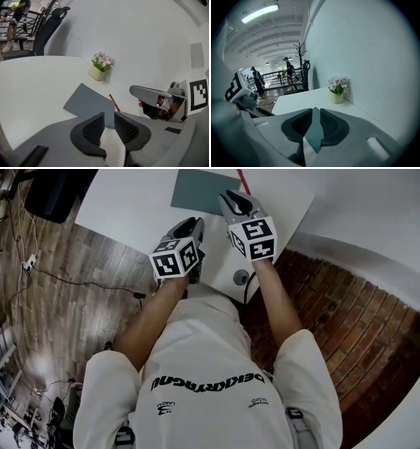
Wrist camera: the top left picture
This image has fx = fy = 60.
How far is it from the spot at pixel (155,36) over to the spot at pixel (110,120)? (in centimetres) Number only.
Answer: 68.5
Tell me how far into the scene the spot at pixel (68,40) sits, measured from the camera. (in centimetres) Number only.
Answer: 58.1
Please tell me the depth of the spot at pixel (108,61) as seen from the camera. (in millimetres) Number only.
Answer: 345
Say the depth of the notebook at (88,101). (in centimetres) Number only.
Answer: 24.5
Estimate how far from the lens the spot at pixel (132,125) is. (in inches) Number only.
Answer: 2.3
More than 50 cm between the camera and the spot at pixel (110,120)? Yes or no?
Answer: No.
